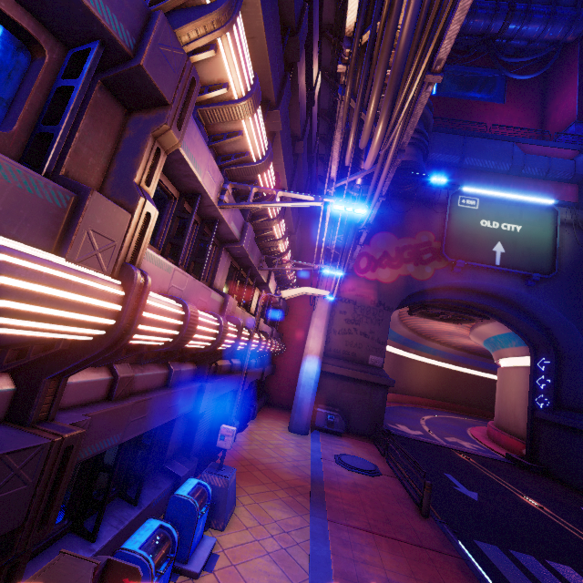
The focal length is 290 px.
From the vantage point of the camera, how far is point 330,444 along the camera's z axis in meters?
15.6

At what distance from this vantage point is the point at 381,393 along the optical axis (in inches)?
768

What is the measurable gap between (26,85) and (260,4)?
615 centimetres

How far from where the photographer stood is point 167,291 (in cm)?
511

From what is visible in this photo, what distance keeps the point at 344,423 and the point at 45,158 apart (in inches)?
724

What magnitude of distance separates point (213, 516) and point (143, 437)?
249 centimetres

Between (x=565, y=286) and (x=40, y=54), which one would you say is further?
(x=565, y=286)

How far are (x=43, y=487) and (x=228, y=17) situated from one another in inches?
246

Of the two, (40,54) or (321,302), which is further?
(321,302)

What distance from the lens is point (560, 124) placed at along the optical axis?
31.7 m

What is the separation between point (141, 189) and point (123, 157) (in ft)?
1.57

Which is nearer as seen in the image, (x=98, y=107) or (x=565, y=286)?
(x=98, y=107)

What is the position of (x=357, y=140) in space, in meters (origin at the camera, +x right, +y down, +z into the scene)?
(2.06, -4.70, 9.09)

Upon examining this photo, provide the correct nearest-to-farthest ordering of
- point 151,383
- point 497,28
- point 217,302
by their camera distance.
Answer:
point 151,383 → point 217,302 → point 497,28

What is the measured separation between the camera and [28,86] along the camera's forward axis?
9.49ft

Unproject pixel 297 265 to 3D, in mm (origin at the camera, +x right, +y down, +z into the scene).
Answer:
(495, -2170, 24359)

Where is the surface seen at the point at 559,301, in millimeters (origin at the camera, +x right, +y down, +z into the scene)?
(18751, 669, 20375)

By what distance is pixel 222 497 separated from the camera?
22.9 feet

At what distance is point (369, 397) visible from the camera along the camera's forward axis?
63.9 ft

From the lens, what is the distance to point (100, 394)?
173 inches

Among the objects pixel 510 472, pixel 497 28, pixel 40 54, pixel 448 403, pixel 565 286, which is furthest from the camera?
pixel 448 403

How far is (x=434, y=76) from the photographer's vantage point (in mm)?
6285

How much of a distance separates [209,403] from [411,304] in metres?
21.8
